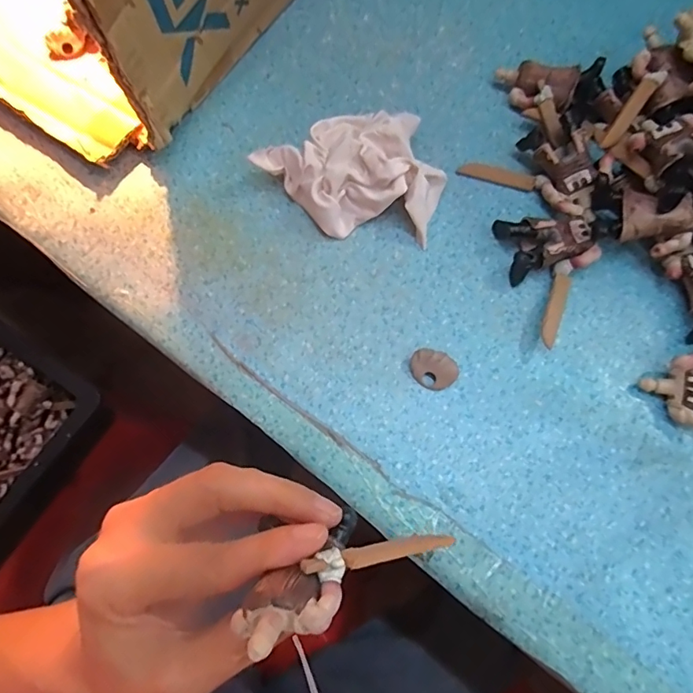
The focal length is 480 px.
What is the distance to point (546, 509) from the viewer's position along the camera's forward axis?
23.0cm

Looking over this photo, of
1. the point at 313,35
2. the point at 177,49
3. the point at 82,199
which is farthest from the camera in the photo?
the point at 313,35

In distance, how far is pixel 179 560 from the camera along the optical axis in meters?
0.164

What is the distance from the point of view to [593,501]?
0.752 feet

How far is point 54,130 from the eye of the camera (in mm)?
287

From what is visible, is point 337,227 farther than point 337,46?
No

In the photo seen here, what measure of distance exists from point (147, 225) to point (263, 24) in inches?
6.22

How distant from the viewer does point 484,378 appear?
9.82 inches

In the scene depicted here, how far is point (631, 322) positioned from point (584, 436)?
0.070 m

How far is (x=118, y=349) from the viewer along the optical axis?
3.115ft

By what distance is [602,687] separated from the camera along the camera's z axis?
21.0cm

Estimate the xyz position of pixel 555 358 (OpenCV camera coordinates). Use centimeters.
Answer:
(11.0, 0.6, 25.1)

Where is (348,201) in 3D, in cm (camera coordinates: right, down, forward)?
(0.1, -8.1, 26.7)

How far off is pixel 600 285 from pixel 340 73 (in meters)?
0.208

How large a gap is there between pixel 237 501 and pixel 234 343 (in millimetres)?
104

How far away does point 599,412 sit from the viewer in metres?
0.240

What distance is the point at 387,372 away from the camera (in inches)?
9.92

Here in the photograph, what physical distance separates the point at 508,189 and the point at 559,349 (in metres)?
0.099

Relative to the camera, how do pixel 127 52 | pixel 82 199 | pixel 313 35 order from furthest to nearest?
pixel 313 35, pixel 82 199, pixel 127 52

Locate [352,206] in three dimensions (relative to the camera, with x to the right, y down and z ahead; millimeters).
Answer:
(4, -79, 268)

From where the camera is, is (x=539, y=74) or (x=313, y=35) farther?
(x=313, y=35)

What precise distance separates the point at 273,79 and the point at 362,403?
219 millimetres
